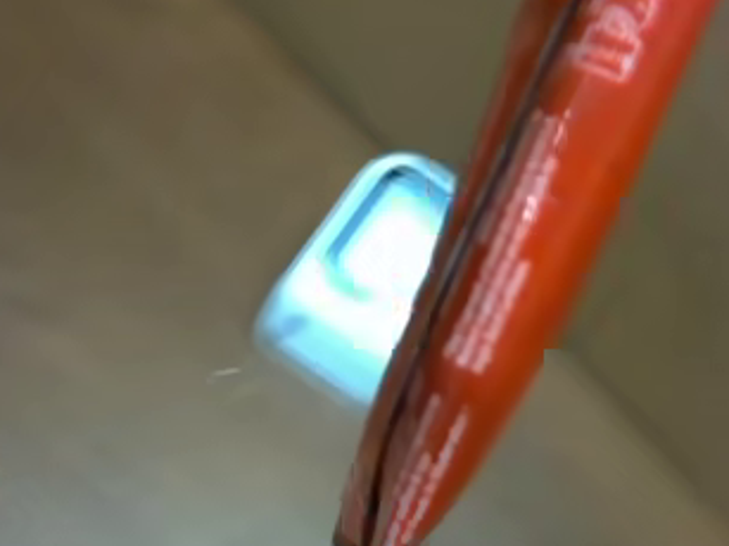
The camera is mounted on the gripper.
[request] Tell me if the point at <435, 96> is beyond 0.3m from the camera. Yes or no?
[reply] yes
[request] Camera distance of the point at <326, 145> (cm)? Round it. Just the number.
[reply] 56
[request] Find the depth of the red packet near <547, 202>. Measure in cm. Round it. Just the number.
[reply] 7
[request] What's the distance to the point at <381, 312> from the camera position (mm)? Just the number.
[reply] 433
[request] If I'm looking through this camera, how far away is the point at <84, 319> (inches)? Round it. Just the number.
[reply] 18
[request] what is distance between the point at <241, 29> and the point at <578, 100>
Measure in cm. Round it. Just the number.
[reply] 55
